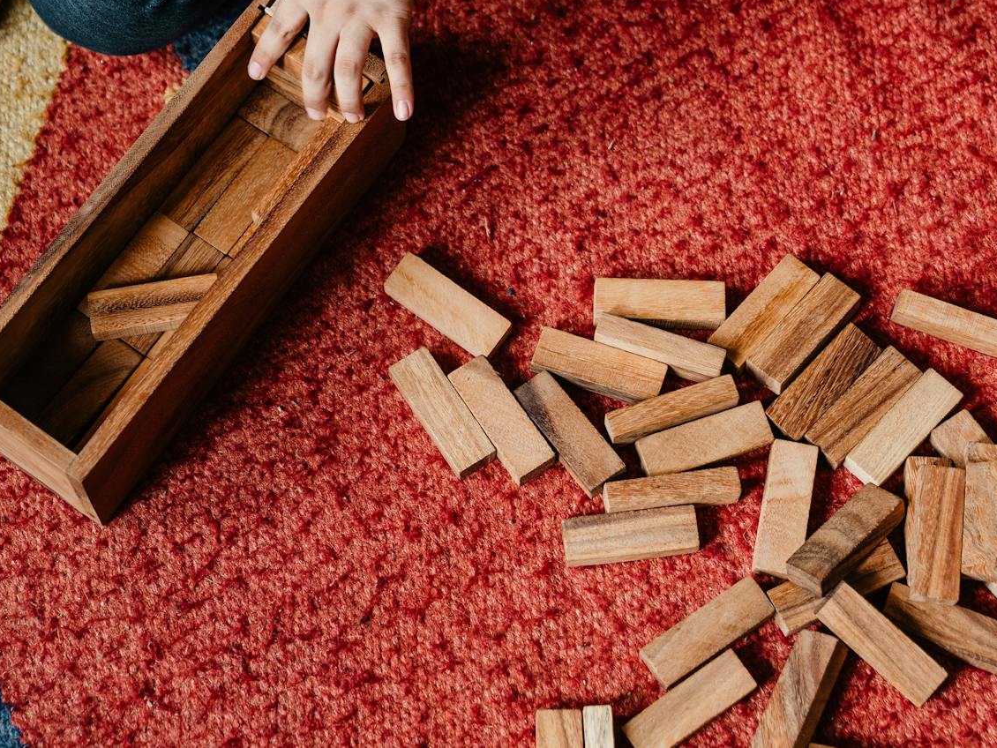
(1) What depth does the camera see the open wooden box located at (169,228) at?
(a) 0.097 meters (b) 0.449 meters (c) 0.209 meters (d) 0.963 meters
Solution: d
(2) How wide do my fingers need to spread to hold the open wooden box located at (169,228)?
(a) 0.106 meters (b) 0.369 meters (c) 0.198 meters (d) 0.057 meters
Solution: a
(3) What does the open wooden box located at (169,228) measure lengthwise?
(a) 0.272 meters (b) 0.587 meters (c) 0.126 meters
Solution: a
